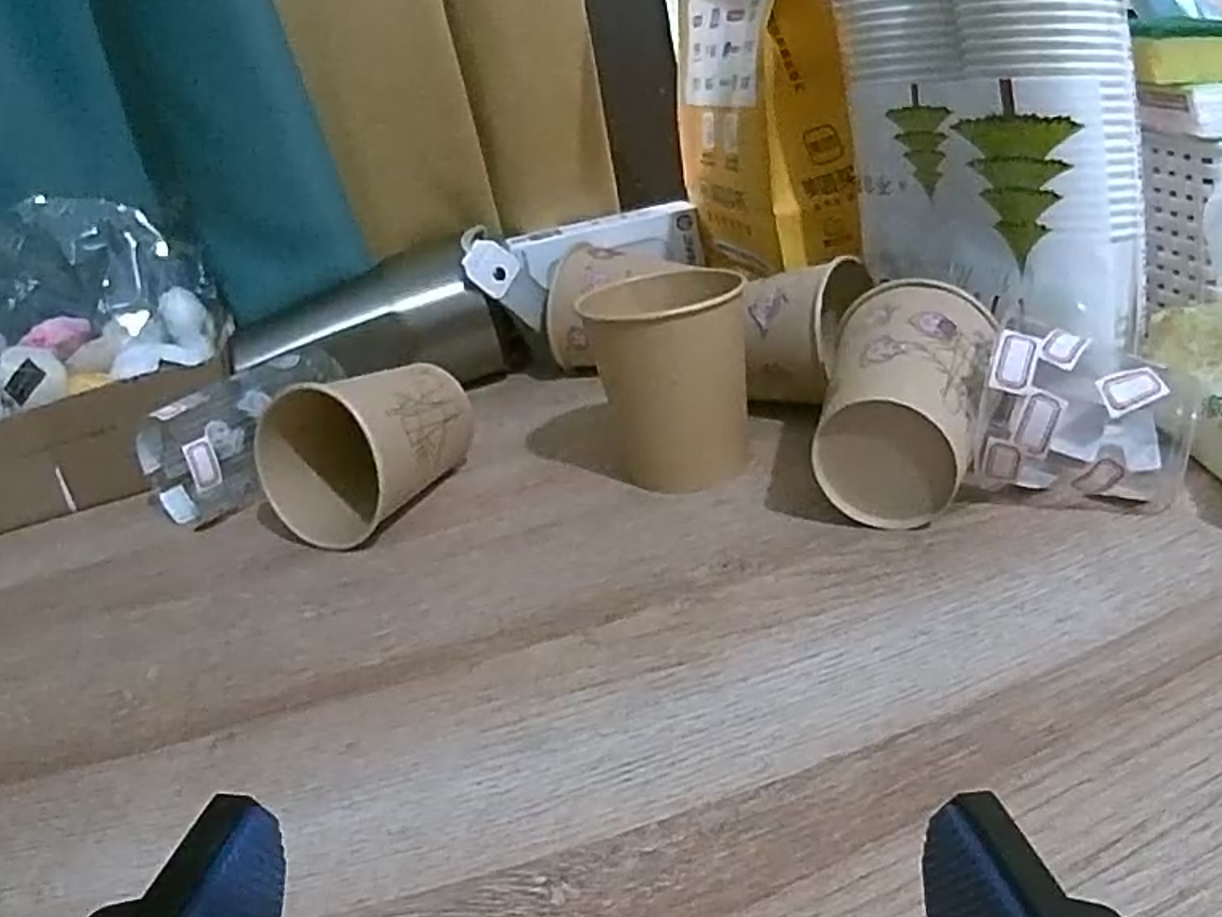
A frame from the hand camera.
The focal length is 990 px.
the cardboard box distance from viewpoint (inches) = 19.7
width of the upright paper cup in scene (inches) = 2.3
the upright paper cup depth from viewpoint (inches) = 14.7
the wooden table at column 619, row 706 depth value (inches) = 11.2
